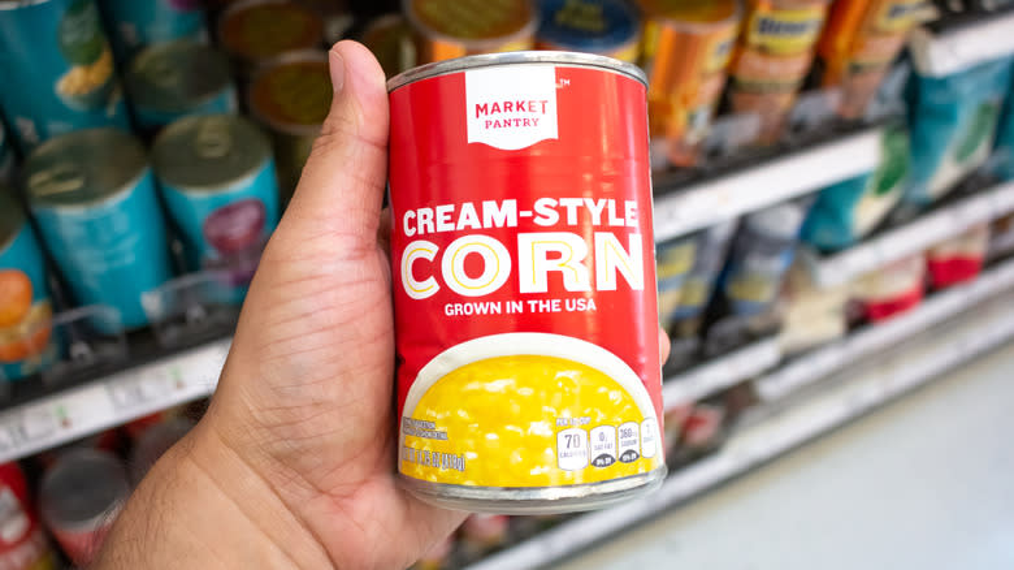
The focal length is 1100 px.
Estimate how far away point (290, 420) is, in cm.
32.5
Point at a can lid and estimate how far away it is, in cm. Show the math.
Position in the image: (515, 61)
Edges: (388, 82), (637, 67)
Apparent size = √((637 − 388)² + (82 − 67)²) = 249 px
Actual size ≈ 6.6 cm
Depth = focal length × actual size ÷ apparent size = 1100 × 6.6 ÷ 249 = 29.2 cm
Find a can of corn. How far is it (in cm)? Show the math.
Position in the image: (524, 283)
Edges: (516, 56), (532, 509)
Apparent size = √((532 − 516)² + (509 − 56)²) = 453 px
Actual size ≈ 11.9 cm
Depth = focal length × actual size ÷ apparent size = 1100 × 11.9 ÷ 453 = 28.9 cm
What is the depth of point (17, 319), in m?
0.35
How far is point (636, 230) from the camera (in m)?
0.30
